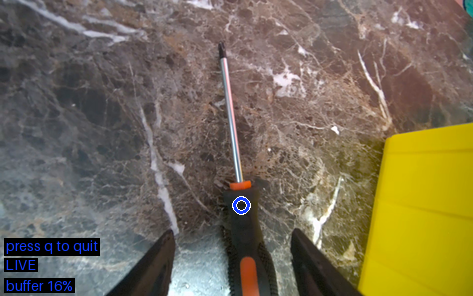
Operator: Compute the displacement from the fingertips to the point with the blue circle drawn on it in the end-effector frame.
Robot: right: 0.7 cm, up: 0.8 cm, forward: 1.7 cm
